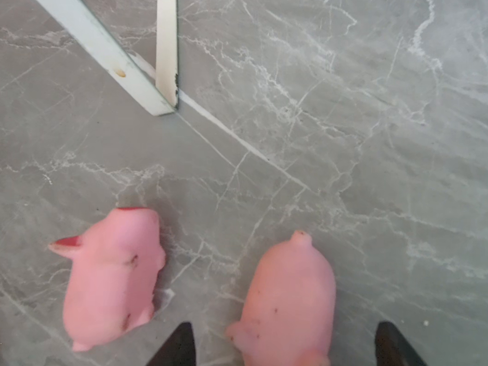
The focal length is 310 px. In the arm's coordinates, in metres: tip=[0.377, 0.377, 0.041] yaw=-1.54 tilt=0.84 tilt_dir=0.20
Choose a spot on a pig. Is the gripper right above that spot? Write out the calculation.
Pig: pixel (286, 314)
Where the gripper would land: (281, 336)
Gap right in the picture ≈ 0.001 m
Gap up in the picture ≈ 0.005 m
Picture right, in the arm's axes = (cos(yaw), sin(yaw)) = (cos(-1.54), sin(-1.54)) = (0.031, -1.000)
Picture up, in the arm's axes = (-sin(yaw), cos(yaw)) = (1.000, 0.031)
Move = gap right × picture right + gap up × picture up = 0.001 × (0.031, -1.000) + 0.005 × (1.000, 0.031) = (0.005, -0.001) m
Goal = tip + move = (0.377, 0.377) + (0.005, -0.001) = (0.382, 0.376) m
Distance to move = √(0.005² + (-0.001)²) = 0.005 m
Lined up (within 0.02 m)? 0.005 < 0.02, so yes
